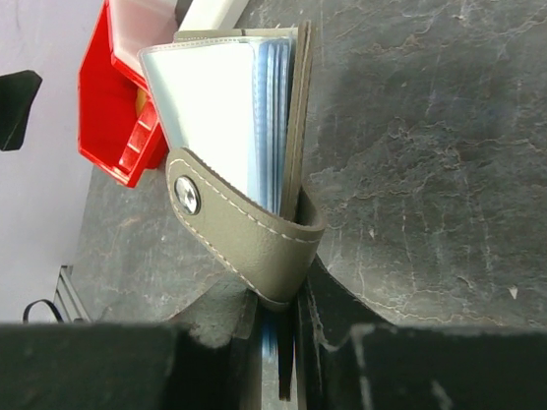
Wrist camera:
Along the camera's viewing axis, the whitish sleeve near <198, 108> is 0.121 metres out.
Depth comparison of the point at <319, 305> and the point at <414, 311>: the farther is the point at <414, 311>.
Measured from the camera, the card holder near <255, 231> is 0.092 metres away.
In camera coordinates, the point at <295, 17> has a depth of 0.295 metres.
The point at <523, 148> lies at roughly 0.157 metres from the camera.
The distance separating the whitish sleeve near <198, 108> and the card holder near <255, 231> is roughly 0.047 metres.
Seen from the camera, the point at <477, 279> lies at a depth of 0.164 metres.
